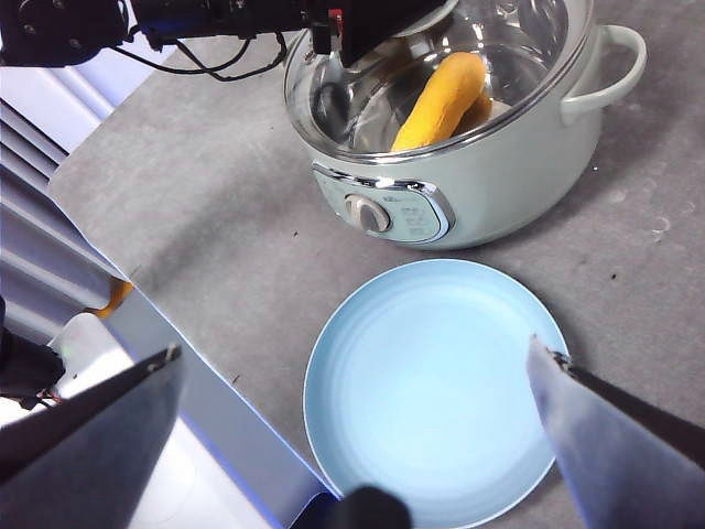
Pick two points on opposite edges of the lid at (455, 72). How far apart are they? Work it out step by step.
Real size ~ 22.2 cm
Endpoints: (289, 110), (580, 45)
Size in pixels = sqrt((580 - 289)**2 + (110 - 45)**2) = 298 px
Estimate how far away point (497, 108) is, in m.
0.456
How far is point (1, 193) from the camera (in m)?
1.330
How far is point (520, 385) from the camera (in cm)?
35.6
